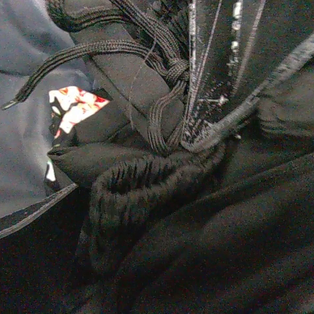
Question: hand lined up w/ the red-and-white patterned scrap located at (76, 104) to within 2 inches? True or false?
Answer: false

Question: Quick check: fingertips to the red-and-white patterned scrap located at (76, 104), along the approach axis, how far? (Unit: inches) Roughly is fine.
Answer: The red-and-white patterned scrap located at (76, 104): 4 inches.

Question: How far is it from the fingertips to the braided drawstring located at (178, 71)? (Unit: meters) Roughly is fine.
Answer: About 0.07 meters.

